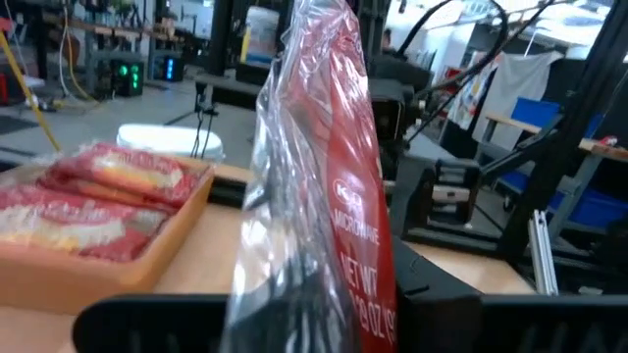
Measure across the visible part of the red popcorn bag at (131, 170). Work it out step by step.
Physical size ≈ 15.5 cm
Edges: (76, 154), (194, 188)
Size in the image = sqrt((194 - 76)^2 + (188 - 154)^2) = 123 px
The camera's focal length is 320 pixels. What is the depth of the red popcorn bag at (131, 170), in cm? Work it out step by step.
Depth = focal length * physical size / size in the image = 320 * 15.5 / 123 = 40.3 cm
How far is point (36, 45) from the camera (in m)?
3.466
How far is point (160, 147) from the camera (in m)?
1.207
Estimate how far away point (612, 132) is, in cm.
223.5
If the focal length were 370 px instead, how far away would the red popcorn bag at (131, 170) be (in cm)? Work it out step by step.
Depth = focal length * physical size / size in the image = 370 * 15.5 / 123 = 46.6 cm
